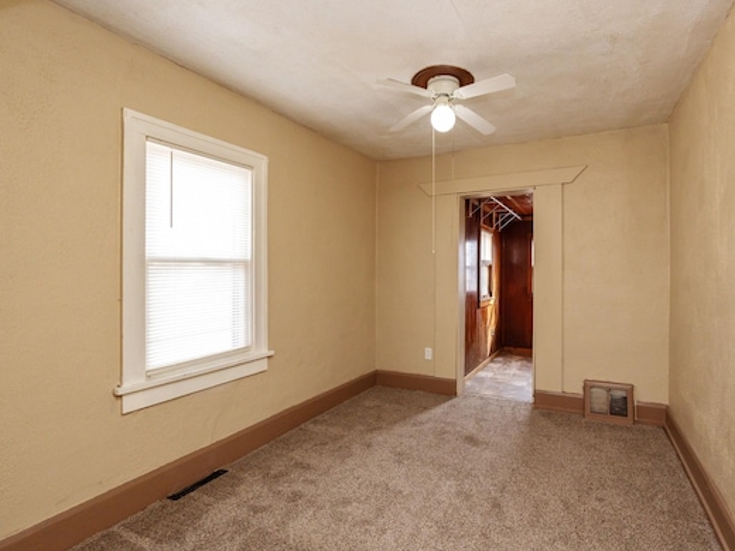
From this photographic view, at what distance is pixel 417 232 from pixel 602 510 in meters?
2.93

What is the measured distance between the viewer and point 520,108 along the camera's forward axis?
10.1 ft

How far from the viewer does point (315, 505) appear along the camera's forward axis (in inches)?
89.4

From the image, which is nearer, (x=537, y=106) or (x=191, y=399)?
(x=191, y=399)

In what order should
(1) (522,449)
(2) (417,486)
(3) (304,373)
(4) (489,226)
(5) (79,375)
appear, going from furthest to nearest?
(4) (489,226) > (3) (304,373) > (1) (522,449) > (2) (417,486) > (5) (79,375)

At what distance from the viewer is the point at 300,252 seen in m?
3.49

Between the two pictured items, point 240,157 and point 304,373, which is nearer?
point 240,157

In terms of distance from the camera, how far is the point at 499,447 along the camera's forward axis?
301cm

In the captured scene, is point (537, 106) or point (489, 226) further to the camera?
point (489, 226)

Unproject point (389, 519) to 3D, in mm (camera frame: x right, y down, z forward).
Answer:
(115, 1263, 2150)

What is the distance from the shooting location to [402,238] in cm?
453

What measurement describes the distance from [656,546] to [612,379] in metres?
1.90

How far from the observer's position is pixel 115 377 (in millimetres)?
2162

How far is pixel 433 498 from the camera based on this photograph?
7.69ft

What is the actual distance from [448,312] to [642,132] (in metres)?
2.36

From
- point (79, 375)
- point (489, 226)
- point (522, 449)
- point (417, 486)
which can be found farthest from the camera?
point (489, 226)

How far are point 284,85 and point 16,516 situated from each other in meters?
2.66

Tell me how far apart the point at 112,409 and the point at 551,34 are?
9.75 feet

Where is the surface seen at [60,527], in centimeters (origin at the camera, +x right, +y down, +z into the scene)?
(-139, 114, 191)

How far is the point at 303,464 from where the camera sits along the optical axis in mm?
2751

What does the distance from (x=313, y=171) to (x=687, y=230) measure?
284cm

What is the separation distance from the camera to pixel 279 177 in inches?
128

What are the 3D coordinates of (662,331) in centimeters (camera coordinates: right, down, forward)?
(247, 47, 342)
